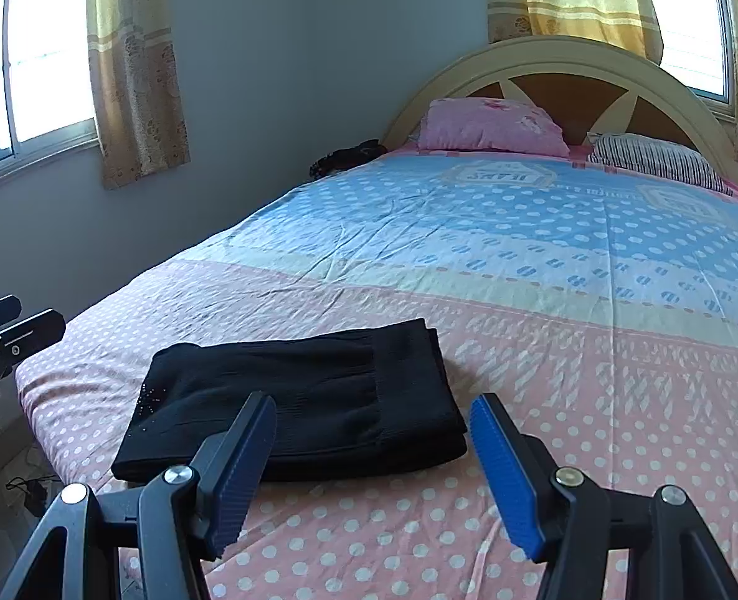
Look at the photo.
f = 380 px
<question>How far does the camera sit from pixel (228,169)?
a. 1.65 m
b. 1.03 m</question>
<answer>a.</answer>
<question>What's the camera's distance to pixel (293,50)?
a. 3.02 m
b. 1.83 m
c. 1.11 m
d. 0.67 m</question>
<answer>b.</answer>
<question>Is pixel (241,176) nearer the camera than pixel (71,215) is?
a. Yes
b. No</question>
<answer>b.</answer>
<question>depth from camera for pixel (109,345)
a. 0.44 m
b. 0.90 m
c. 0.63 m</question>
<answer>a.</answer>
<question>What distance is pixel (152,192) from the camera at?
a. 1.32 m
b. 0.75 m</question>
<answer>a.</answer>
